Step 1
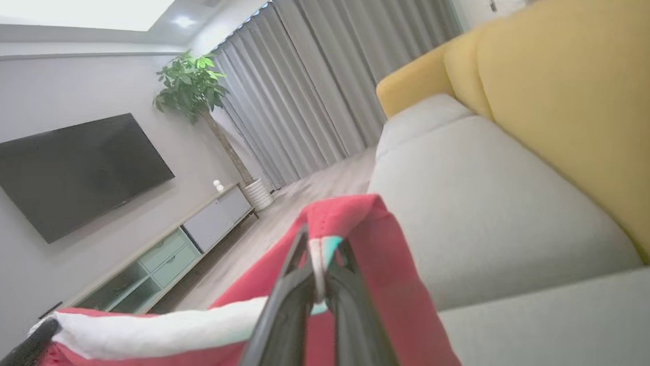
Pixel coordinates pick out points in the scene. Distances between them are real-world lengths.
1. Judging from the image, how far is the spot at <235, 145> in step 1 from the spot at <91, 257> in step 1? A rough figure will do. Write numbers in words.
seven feet
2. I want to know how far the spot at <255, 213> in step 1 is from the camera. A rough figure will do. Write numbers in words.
eleven feet
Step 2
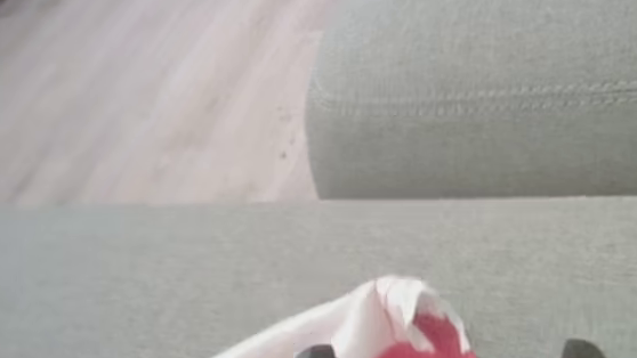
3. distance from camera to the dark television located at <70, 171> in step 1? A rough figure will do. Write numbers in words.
seven feet
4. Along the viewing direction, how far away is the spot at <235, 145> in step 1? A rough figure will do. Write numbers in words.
thirteen feet
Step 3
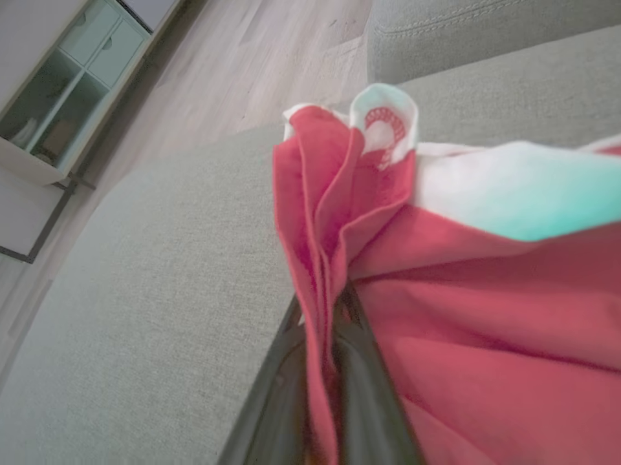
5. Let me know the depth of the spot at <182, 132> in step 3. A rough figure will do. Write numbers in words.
five feet
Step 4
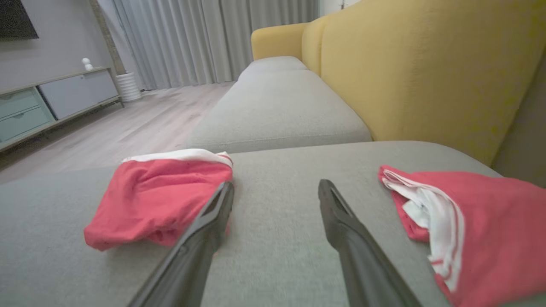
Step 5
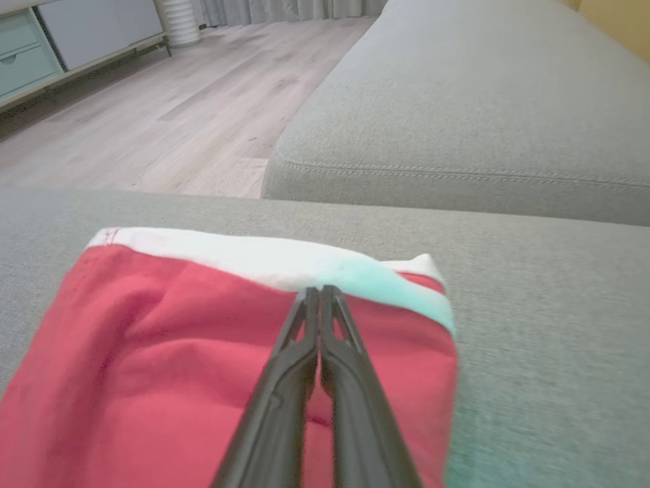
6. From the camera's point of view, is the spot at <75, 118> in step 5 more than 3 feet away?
yes
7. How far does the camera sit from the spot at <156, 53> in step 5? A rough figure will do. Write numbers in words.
nine feet
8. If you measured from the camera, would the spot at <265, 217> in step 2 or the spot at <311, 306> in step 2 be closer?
the spot at <311, 306> in step 2
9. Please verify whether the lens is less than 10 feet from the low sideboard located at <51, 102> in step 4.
yes
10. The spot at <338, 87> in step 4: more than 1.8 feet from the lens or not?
yes
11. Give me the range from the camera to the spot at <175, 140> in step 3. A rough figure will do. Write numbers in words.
five feet
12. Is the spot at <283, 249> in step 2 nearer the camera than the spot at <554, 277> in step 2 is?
no
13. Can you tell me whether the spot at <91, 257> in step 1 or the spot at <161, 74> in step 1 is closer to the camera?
the spot at <91, 257> in step 1
